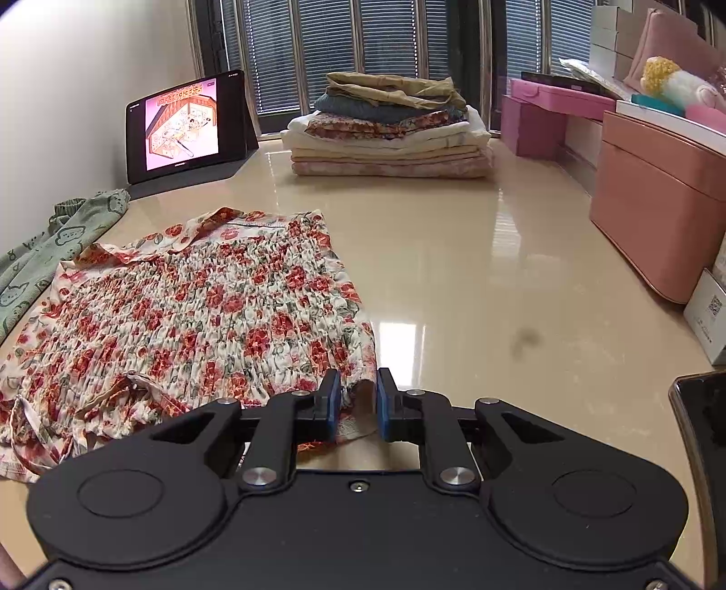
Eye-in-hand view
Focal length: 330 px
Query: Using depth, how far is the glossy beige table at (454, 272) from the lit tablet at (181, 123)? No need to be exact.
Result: 0.62m
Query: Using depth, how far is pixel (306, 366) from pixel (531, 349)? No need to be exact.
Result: 0.13m
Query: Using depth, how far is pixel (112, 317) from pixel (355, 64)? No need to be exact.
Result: 0.65m
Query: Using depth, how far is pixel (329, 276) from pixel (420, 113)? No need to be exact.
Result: 0.27m
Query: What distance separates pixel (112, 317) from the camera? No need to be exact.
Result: 0.23m
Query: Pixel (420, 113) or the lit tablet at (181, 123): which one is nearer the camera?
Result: pixel (420, 113)
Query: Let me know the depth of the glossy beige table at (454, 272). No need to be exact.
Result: 0.25m
